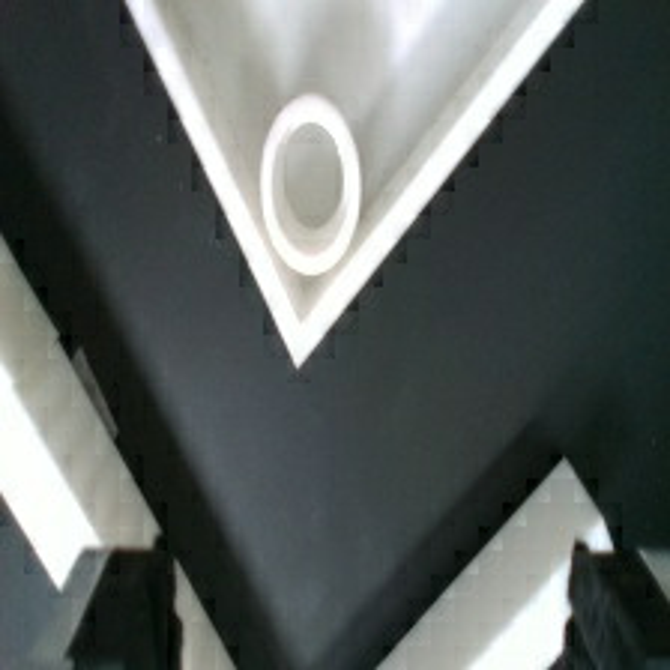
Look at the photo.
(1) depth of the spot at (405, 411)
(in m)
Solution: roughly 0.20 m
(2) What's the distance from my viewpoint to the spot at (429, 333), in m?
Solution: roughly 0.19 m
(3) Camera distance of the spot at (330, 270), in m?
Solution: roughly 0.16 m
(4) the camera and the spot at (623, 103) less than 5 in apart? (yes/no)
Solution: no
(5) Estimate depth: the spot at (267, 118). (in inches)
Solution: roughly 7 in
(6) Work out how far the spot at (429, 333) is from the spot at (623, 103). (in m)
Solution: roughly 0.09 m
